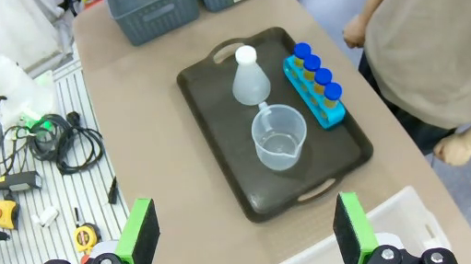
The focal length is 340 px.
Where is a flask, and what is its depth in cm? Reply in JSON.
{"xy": [248, 75], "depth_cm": 66.0}
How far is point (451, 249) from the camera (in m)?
0.536
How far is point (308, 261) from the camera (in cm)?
57.1
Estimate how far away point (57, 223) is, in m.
0.793
